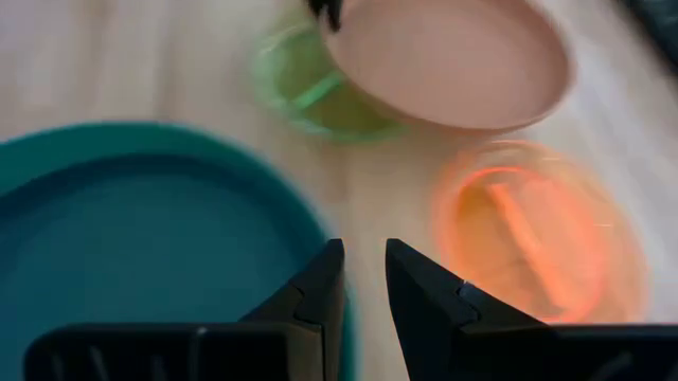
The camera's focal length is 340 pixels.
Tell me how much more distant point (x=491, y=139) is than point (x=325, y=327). About 9.4 inches
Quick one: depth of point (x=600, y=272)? About 10.1 inches
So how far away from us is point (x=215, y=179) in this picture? About 8.9 inches
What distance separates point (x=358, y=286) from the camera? About 8.9 inches
